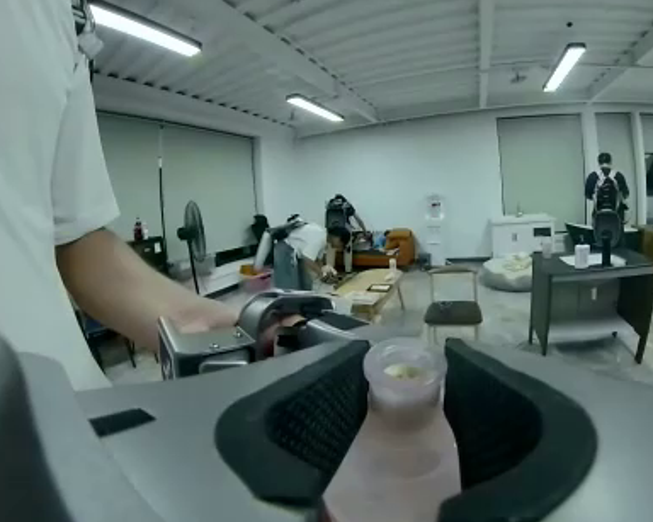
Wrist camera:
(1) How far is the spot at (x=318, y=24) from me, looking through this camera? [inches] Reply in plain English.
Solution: In this image, the depth of the spot at (x=318, y=24) is roughly 72.5 in.
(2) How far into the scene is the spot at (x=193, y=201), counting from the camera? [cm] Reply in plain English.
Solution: In this image, the depth of the spot at (x=193, y=201) is roughly 373.5 cm.
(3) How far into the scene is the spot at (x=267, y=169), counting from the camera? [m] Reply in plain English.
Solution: The distance from the camera to the spot at (x=267, y=169) is 5.047 m.
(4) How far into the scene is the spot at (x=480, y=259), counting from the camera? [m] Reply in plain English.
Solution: Relative to the camera, the spot at (x=480, y=259) sits at a depth of 4.097 m.
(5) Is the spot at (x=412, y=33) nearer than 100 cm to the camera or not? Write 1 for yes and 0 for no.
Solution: 0
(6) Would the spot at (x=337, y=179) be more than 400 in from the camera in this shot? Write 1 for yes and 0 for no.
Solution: 0
